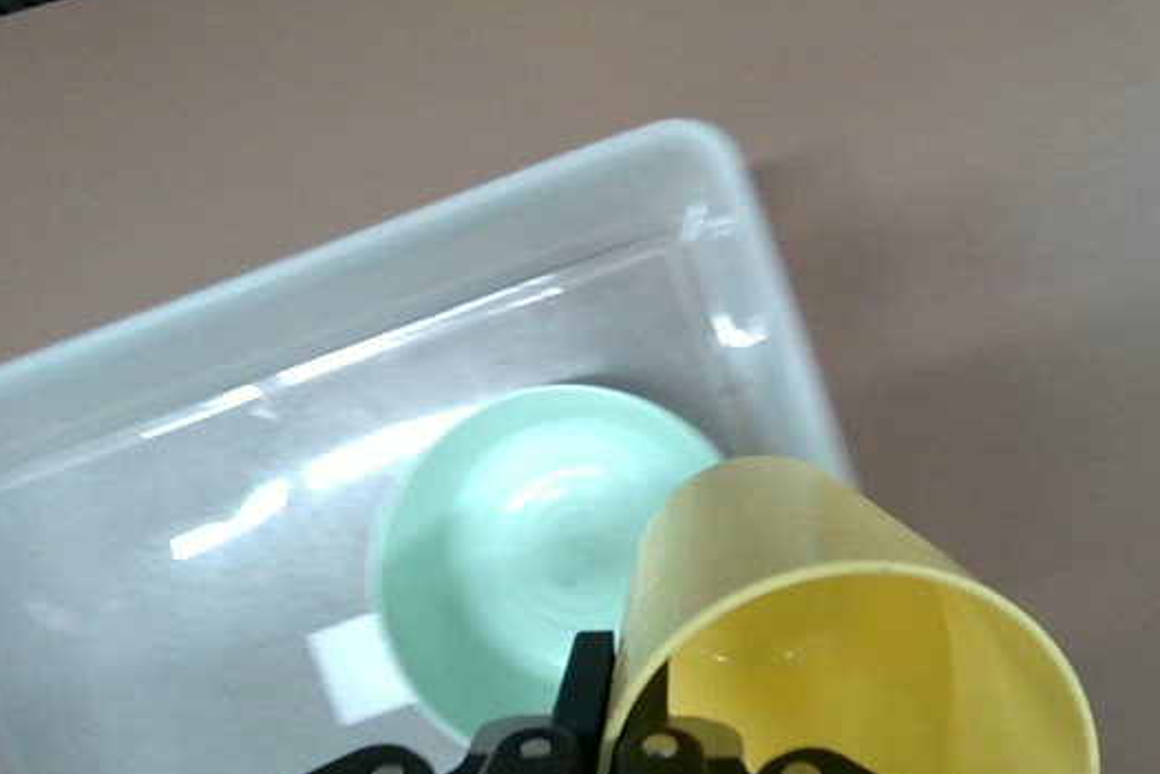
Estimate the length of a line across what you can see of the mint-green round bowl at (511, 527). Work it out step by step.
True size ≈ 11.7 cm
Edges: (420, 700), (607, 389)
Apparent size = √((607 - 420)² + (700 - 389)²) = 363 px
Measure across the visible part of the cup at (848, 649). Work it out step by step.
True size ≈ 7.7 cm
Edges: (630, 593), (1090, 712)
Apparent size = √((1090 - 630)² + (712 - 593)²) = 475 px
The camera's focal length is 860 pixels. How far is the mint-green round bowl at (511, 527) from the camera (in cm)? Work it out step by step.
Depth = focal length × true size / apparent size = 860 × 11.7 / 363 = 27.7 cm
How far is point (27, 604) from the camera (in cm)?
30.4
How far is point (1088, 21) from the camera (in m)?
0.303
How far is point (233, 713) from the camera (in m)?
0.306
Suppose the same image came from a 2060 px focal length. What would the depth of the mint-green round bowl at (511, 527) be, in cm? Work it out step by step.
Depth = focal length × true size / apparent size = 2060 × 11.7 / 363 = 66.4 cm
